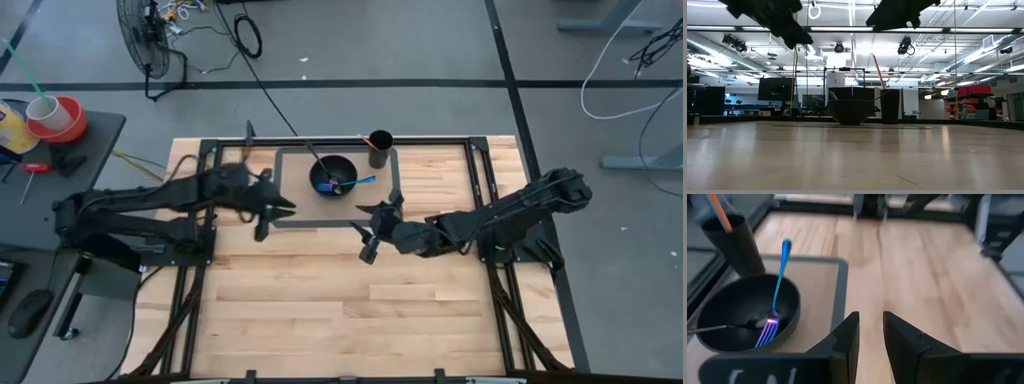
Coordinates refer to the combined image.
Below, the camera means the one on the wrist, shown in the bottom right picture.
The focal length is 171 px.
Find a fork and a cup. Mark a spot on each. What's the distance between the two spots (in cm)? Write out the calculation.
Fork: at (772, 321), depth ≈ 31.1 cm
Cup: at (737, 247), depth ≈ 32.9 cm
Offset in the image plane ≈ 16.2 cm
Depth offset = 32.9 - 31.1 = 1.8 cm
Straight-line distance = √(offset in the image plane² + depth offset²) = √(16.2² + 1.8²) = 16.3 cm
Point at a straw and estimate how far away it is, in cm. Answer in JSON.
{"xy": [719, 213], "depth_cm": 26.4}
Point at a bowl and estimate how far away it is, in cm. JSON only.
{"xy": [739, 301], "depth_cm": 30.9}
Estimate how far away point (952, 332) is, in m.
0.345
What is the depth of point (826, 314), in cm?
35.3
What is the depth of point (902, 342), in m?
0.072
